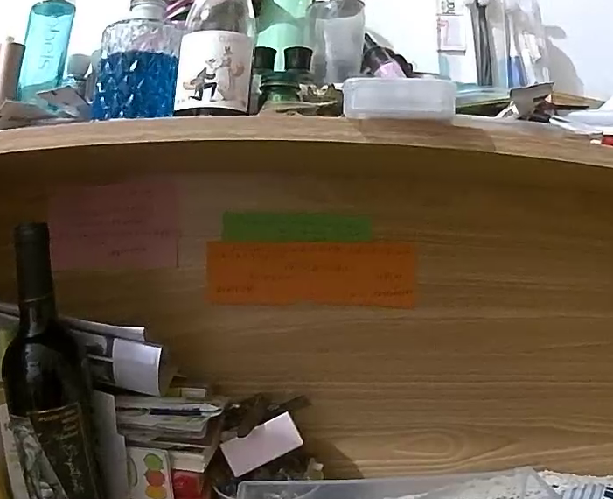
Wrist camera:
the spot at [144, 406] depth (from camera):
0.427 meters
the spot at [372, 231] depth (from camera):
0.525 meters
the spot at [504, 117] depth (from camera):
0.319 meters
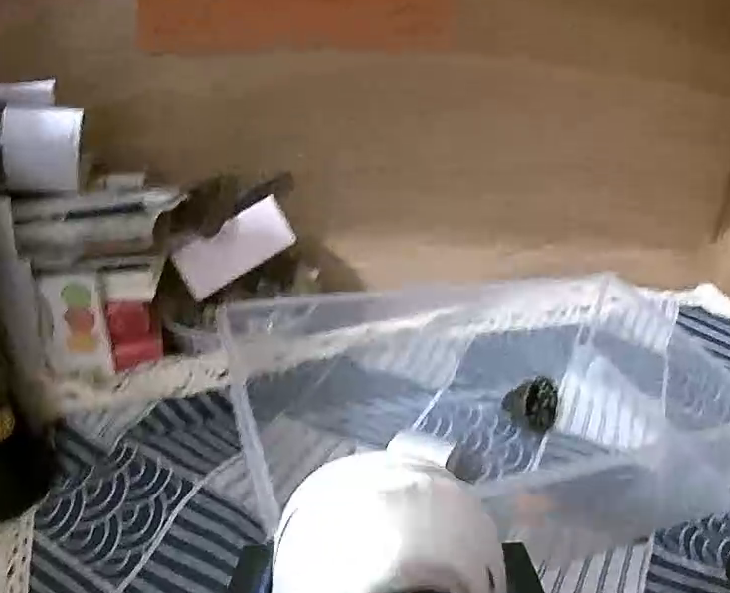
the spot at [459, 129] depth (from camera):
0.444 meters
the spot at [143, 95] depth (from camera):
0.374 meters
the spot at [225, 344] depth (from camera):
0.282 meters
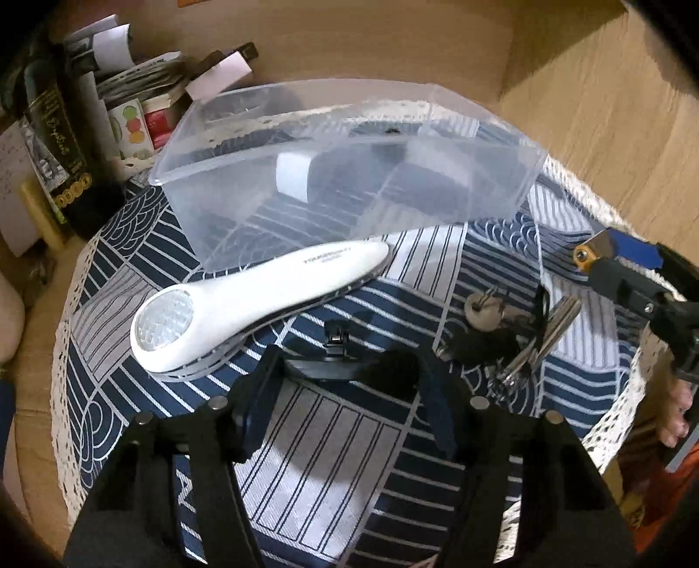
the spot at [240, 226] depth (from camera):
0.129 meters
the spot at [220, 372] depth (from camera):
0.115 meters
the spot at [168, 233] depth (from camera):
0.163 meters
